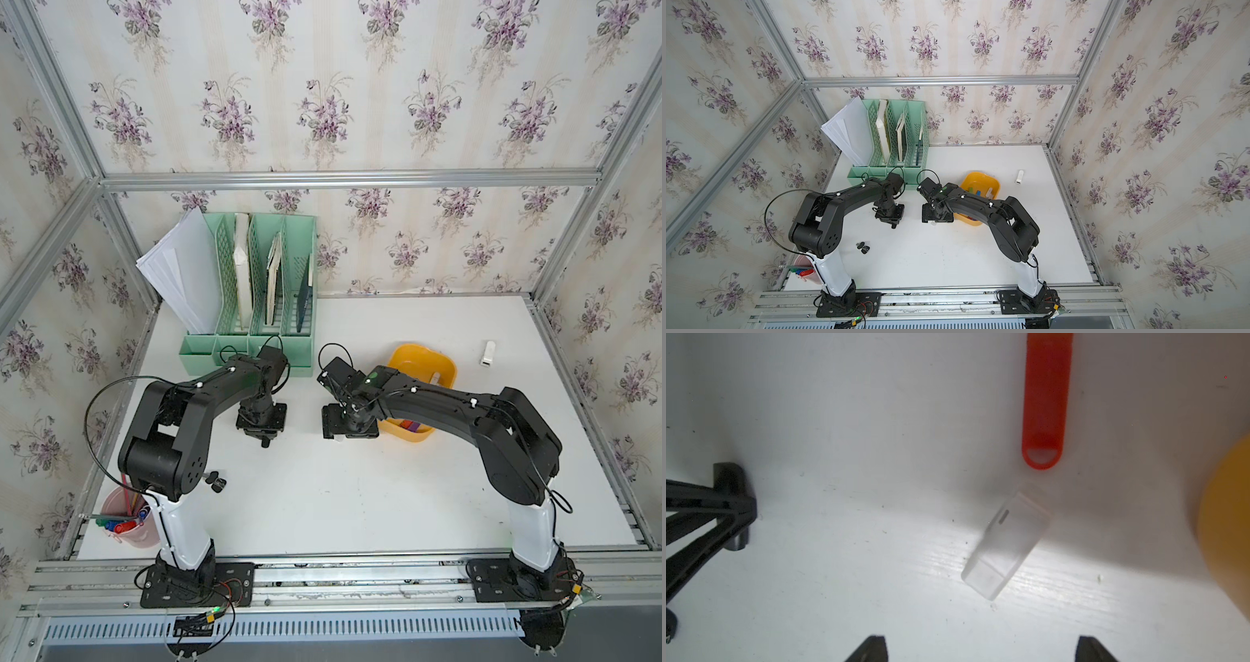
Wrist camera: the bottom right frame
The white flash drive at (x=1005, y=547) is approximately 2.3 cm in width.
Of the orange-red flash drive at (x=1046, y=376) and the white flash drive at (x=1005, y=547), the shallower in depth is the orange-red flash drive.
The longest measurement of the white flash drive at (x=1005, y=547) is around 5.8 cm.
